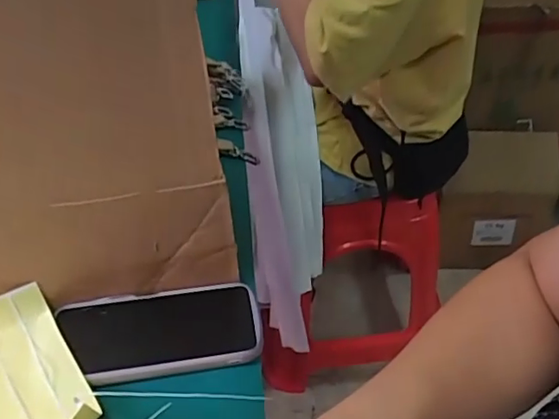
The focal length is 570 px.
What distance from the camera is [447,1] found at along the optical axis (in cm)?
69.8

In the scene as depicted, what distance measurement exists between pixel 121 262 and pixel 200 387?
12.8 cm

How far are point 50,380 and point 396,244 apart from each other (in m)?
0.74

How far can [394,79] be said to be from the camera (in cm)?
77.3

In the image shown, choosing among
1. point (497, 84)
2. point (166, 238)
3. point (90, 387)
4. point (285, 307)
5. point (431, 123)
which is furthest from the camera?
point (497, 84)

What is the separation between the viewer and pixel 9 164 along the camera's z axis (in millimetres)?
435

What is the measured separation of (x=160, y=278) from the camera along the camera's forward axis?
500mm

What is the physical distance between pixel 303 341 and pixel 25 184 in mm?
693

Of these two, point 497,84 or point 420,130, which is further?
point 497,84

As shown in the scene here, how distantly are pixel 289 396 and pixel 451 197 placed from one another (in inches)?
24.19

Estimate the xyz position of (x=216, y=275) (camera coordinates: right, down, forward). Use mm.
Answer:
(-56, 59, 508)

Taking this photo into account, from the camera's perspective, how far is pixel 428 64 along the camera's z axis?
30.31 inches

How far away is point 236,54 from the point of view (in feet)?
4.01

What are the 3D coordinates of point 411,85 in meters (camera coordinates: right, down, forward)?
(0.186, -0.174, 0.794)

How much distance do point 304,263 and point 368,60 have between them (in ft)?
1.40

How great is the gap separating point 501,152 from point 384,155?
56.7 cm

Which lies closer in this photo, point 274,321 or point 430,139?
point 430,139

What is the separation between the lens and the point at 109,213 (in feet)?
1.54

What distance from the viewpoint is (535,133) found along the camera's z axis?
4.433ft

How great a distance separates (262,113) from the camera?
904 mm

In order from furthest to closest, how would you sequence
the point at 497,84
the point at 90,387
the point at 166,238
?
1. the point at 497,84
2. the point at 166,238
3. the point at 90,387

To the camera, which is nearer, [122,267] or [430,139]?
[122,267]

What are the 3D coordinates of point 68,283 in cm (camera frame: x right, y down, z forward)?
(-17.9, 6.3, 48.7)
